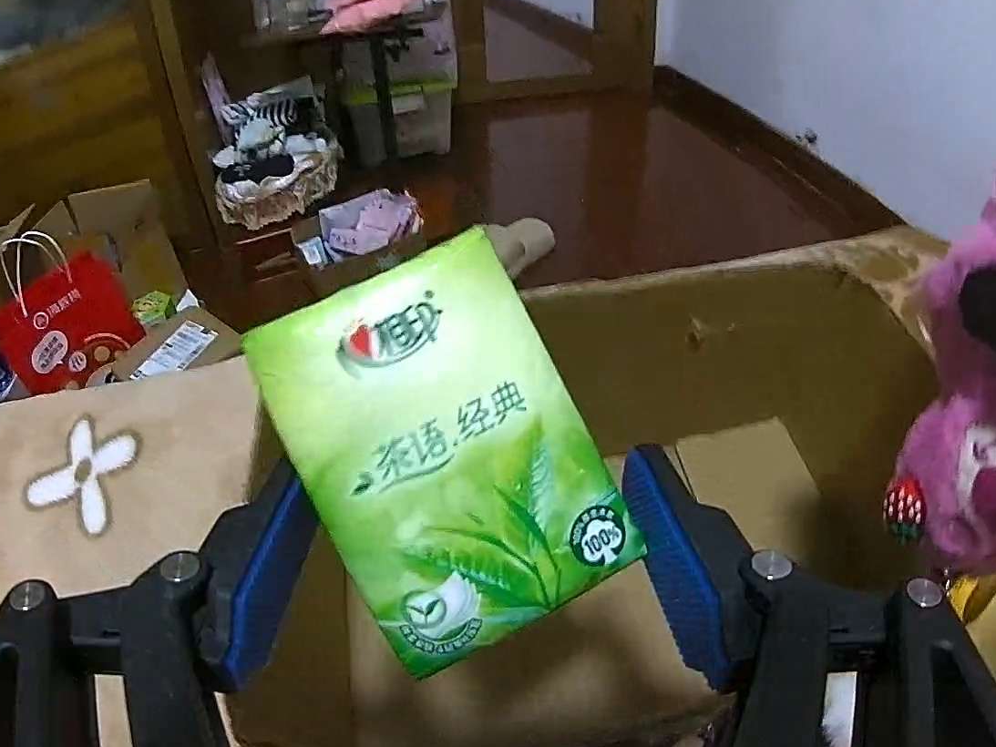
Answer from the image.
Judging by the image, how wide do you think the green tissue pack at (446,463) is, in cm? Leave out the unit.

5.0

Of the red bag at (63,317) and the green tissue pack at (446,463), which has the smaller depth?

green tissue pack

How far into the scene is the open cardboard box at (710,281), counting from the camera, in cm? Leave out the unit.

20.9

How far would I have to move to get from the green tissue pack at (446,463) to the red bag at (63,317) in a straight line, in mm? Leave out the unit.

866

